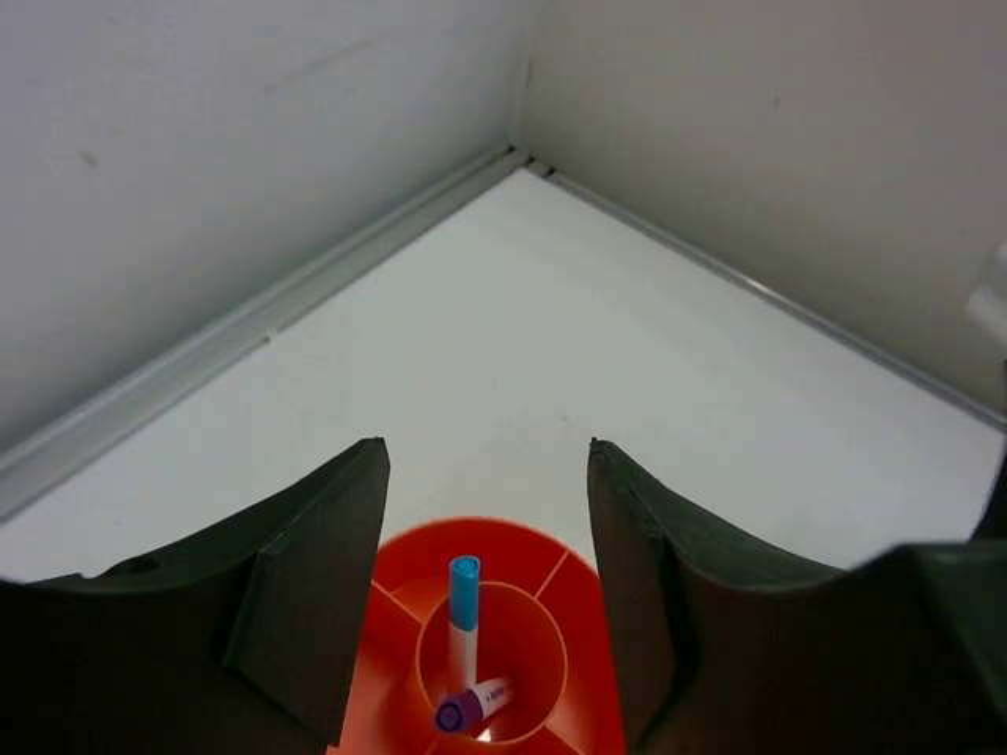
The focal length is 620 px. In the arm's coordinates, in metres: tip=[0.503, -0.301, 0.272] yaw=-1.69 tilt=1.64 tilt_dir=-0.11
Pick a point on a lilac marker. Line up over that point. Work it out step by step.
Lilac marker: at (463, 711)
Where the gripper would land: (441, 670)
Gap right in the image ~ 0.007 m
Gap up in the image ~ -0.025 m
Image right, in the arm's axes = (cos(yaw), sin(yaw)) = (cos(-1.69), sin(-1.69)) = (-0.119, -0.993)
Image up, in the arm's axes = (-sin(yaw), cos(yaw)) = (0.993, -0.119)
Move = gap right * image right + gap up * image up = 0.007 * (-0.119, -0.993) + (-0.025) * (0.993, -0.119) = (-0.026, -0.004) m
New position = tip + move = (0.503, -0.301) + (-0.026, -0.004) = (0.477, -0.305) m
Length of the move = sqrt((-0.026)**2 + (-0.004)**2) = 0.026 m
Already lined up (within 0.02 m)? 0.026 >= 0.02, so no
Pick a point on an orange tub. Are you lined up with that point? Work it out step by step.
Orange tub: at (543, 633)
Where the gripper would land: (441, 670)
Gap right in the image ~ 0.042 m
Gap up in the image ~ 0.015 m
Image right, in the arm's axes = (cos(yaw), sin(yaw)) = (cos(-1.69), sin(-1.69)) = (-0.119, -0.993)
Image up, in the arm's axes = (-sin(yaw), cos(yaw)) = (0.993, -0.119)
Move = gap right * image right + gap up * image up = 0.042 * (-0.119, -0.993) + 0.015 * (0.993, -0.119) = (0.010, -0.043) m
New position = tip + move = (0.503, -0.301) + (0.010, -0.043) = (0.513, -0.344) m
Length of the move = sqrt(0.010**2 + (-0.043)**2) = 0.044 m
Lined up (within 0.02 m)? 0.044 >= 0.02, so no
